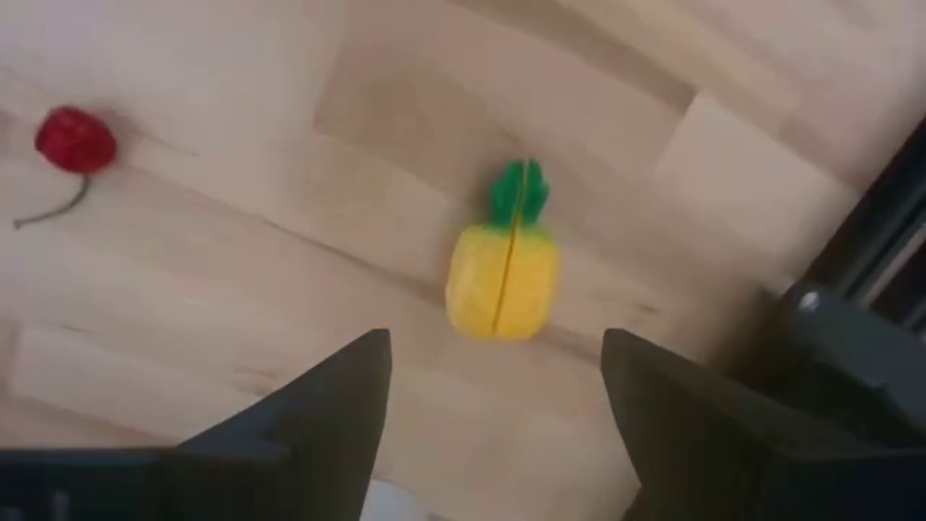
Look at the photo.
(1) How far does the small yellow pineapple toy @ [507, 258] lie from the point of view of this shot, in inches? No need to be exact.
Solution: That's 8 inches.
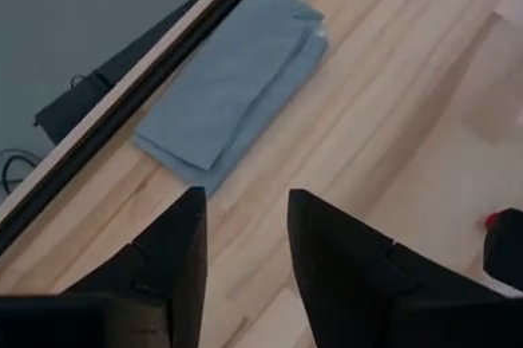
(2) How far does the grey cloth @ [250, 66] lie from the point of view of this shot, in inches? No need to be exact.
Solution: That's 20 inches.
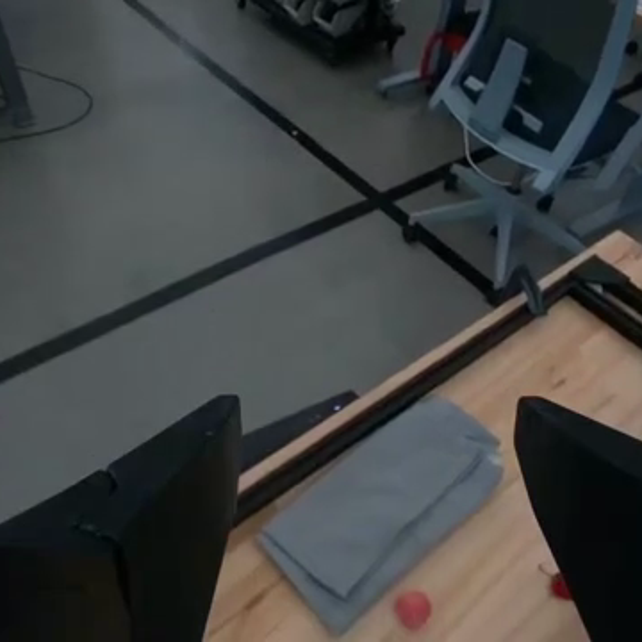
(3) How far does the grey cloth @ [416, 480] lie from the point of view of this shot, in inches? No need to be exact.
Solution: That's 23 inches.
